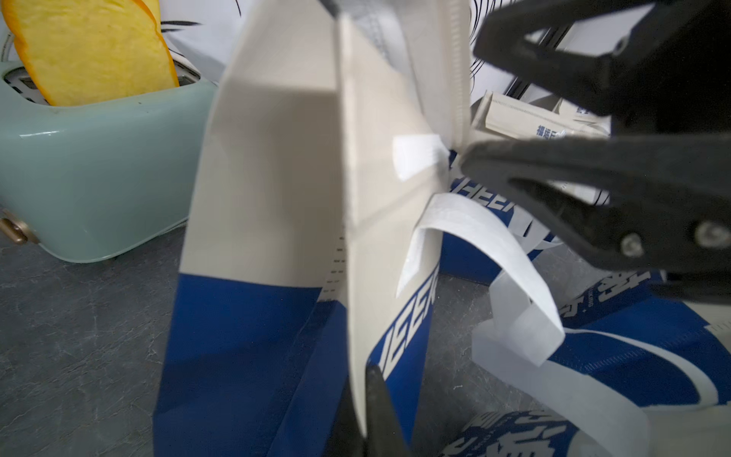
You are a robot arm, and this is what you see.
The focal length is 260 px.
What depth does the camera see the surface at (x=104, y=277) at? No need to be exact.
30 centimeters or so.

Camera-wise, the surface at (x=99, y=441) or the surface at (x=86, y=334), which is closer?
The surface at (x=99, y=441) is the nearer one.

In this image, which is closer: the surface at (x=621, y=106) or the surface at (x=110, y=84)?
The surface at (x=621, y=106) is the nearer one.

Q: distance between the surface at (x=135, y=75) and the surface at (x=621, y=106)? No need to be exact.
Approximately 38 centimeters.

Tell me how far into the scene the surface at (x=88, y=373) sits, measured from the camera. No need to be exact.
Somewhere near 25 centimeters.

